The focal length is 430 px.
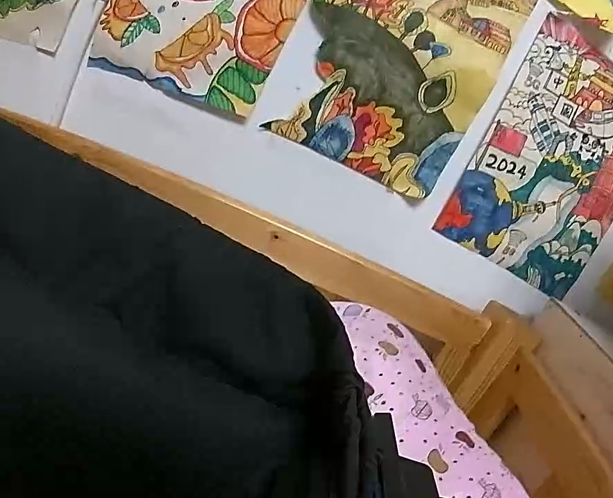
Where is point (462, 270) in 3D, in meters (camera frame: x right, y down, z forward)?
(0.217, 0.027, 0.574)

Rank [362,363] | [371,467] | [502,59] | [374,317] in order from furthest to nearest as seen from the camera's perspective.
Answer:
[502,59] → [374,317] → [362,363] → [371,467]

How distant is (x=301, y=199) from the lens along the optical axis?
1.817 feet

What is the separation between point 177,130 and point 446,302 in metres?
0.413

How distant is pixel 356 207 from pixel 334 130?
0.104 meters

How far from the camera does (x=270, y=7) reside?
0.482 meters

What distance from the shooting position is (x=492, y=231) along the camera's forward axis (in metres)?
0.555

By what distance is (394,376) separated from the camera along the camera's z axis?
301mm

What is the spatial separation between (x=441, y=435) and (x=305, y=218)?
356 millimetres

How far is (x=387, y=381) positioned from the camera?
0.949ft

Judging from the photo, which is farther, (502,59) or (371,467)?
(502,59)

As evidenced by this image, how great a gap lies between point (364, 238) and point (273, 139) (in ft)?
0.574

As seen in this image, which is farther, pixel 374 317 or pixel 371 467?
pixel 374 317

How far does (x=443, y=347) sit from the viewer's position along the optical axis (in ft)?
1.772

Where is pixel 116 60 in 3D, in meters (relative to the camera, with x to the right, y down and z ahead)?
(-0.257, -0.262, 0.502)

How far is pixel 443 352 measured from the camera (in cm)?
54.2

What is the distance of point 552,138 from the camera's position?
0.512 meters

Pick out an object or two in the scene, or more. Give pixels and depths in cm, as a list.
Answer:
- pink quilt [434, 425]: 26.6 cm
